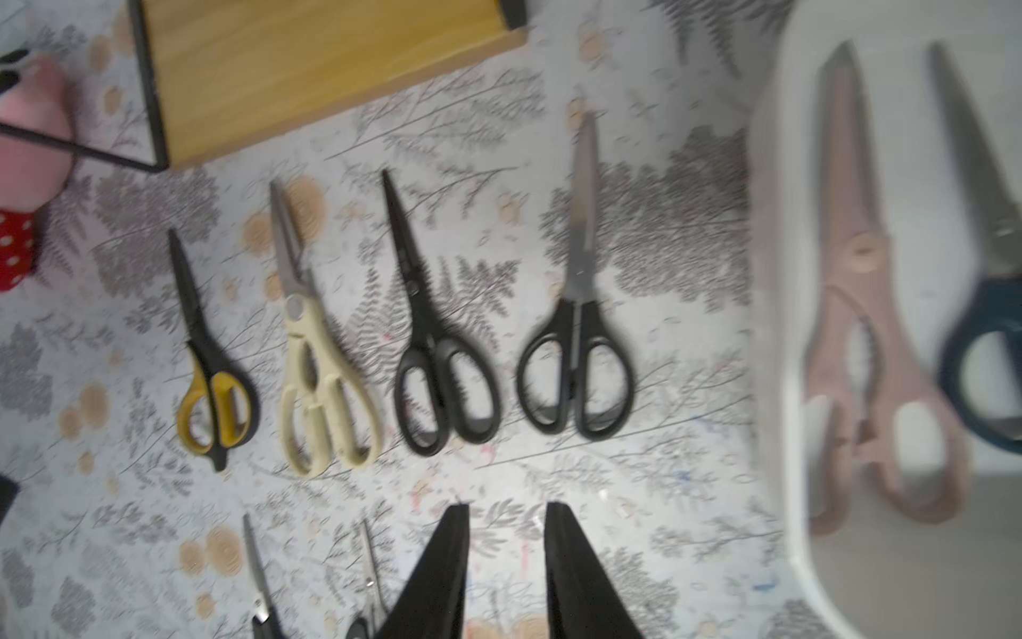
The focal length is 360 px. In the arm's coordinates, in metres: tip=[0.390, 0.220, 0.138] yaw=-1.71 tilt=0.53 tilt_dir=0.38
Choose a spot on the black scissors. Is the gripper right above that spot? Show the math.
Black scissors: at (434, 344)
Where the gripper would land: (562, 413)
Error right in the image ≈ -0.081 m
Error up in the image ≈ 0.033 m
Image right, in the arm's axes = (cos(yaw), sin(yaw)) = (cos(-1.71), sin(-1.71)) = (-0.139, -0.990)
Image up, in the arm's axes = (-sin(yaw), cos(yaw)) = (0.990, -0.139)
Move = error right × image right + error up × image up = -0.081 × (-0.139, -0.990) + 0.033 × (0.990, -0.139) = (0.044, 0.076) m
Goal = tip + move = (0.390, 0.220) + (0.044, 0.076) = (0.434, 0.296) m
Distance to move = √(0.044² + 0.076²) = 0.088 m
Lined up (within 0.02 m)? 0.088 ≥ 0.02, so no
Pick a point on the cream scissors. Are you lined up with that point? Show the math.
Cream scissors: at (324, 404)
Where the gripper would land: (562, 413)
Error right in the image ≈ -0.164 m
Error up in the image ≈ -0.008 m, ignoring height (the point only appears above the landing spot because of the viewpoint)
Image right, in the arm's axes = (cos(yaw), sin(yaw)) = (cos(-1.71), sin(-1.71)) = (-0.139, -0.990)
Image up, in the arm's axes = (-sin(yaw), cos(yaw)) = (0.990, -0.139)
Move = error right × image right + error up × image up = -0.164 × (-0.139, -0.990) + (-0.008) × (0.990, -0.139) = (0.015, 0.163) m
Goal = tip + move = (0.390, 0.220) + (0.015, 0.163) = (0.405, 0.383) m
Distance to move = √(0.015² + 0.163²) = 0.164 m
Lined up (within 0.02 m)? 0.164 ≥ 0.02, so no
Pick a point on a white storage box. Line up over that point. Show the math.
White storage box: at (899, 578)
Where the gripper would land: (562, 413)
Error right in the image ≈ 0.162 m
Error up in the image ≈ -0.065 m
Image right, in the arm's axes = (cos(yaw), sin(yaw)) = (cos(-1.71), sin(-1.71)) = (-0.139, -0.990)
Image up, in the arm's axes = (-sin(yaw), cos(yaw)) = (0.990, -0.139)
Move = error right × image right + error up × image up = 0.162 × (-0.139, -0.990) + (-0.065) × (0.990, -0.139) = (-0.087, -0.151) m
Goal = tip + move = (0.390, 0.220) + (-0.087, -0.151) = (0.303, 0.069) m
Distance to move = √((-0.087)² + (-0.151)²) = 0.174 m
Already lined up (within 0.02 m)? 0.174 ≥ 0.02, so no
